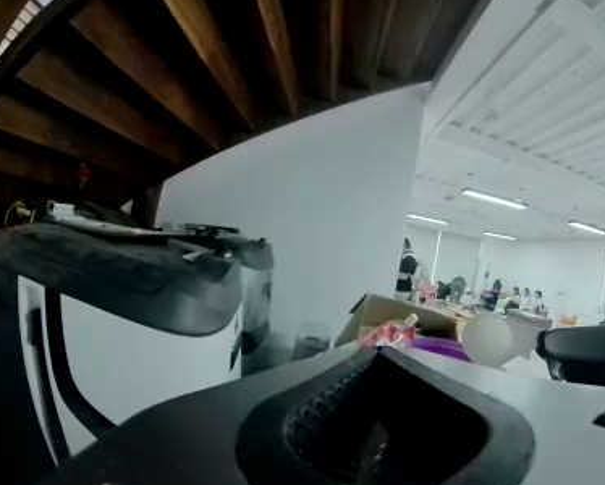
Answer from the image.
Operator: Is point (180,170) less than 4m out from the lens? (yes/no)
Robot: yes
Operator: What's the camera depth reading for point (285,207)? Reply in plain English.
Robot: 1.65m or so.
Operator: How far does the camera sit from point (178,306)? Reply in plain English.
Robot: Roughly 0.43m from the viewpoint.
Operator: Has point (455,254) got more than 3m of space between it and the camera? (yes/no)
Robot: yes
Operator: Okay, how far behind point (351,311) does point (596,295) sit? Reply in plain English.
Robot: 1.15m more distance.
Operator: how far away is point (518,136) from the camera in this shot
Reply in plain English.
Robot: Depth: 1.74m.
